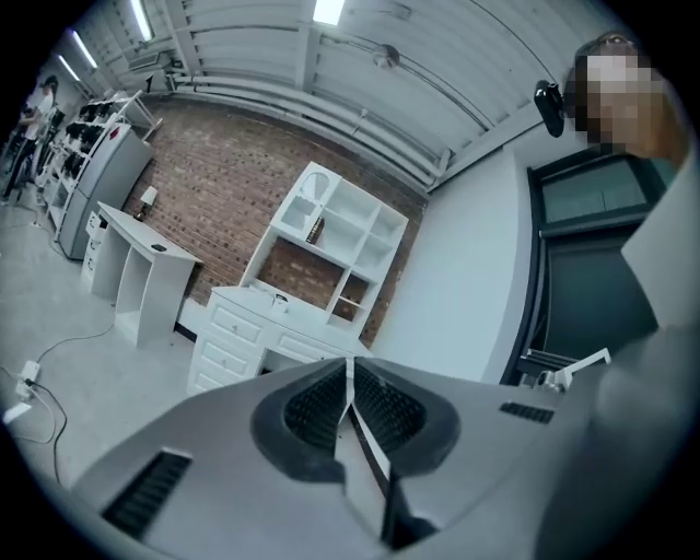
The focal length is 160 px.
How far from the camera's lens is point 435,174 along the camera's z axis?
4.682 feet

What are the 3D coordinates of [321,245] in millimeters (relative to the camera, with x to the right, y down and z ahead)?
(-272, -303, 1481)

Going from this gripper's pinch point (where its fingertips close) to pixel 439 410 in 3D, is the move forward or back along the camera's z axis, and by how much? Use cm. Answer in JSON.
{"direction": "back", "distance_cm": 6.2}

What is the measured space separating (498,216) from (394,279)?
112.9cm

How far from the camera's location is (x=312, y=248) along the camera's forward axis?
1.30 meters

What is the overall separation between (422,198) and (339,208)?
1.14m

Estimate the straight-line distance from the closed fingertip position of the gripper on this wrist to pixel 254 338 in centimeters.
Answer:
89.4

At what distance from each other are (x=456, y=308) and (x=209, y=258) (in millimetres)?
2070

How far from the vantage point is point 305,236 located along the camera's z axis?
47.18 inches

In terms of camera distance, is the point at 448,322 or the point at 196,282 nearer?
the point at 448,322

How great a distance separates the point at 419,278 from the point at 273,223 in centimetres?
131.8

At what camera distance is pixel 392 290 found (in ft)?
5.75

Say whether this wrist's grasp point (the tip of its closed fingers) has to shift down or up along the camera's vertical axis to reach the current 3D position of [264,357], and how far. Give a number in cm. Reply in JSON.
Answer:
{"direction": "down", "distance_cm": 38.1}

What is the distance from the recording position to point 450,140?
51.62 inches

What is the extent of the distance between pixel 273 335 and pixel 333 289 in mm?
823

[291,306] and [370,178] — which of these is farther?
[370,178]

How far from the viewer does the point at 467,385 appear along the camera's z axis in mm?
61

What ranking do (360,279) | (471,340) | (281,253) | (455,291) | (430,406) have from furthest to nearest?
(360,279), (281,253), (455,291), (471,340), (430,406)

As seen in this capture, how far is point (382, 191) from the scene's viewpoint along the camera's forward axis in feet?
5.68

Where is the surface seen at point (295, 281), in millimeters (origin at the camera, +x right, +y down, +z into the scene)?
(-506, 29, 1482)

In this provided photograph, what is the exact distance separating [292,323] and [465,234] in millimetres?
1407

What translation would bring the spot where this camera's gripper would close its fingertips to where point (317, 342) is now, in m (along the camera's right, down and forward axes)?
(-0.189, 0.301, 0.754)

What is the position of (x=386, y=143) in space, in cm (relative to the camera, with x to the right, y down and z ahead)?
(37.2, -139.9, 141.4)

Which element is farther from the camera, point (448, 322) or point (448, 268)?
point (448, 268)

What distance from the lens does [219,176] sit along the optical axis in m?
1.27

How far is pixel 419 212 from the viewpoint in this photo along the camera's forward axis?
6.118 feet

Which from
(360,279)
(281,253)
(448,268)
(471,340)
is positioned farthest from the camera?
(360,279)
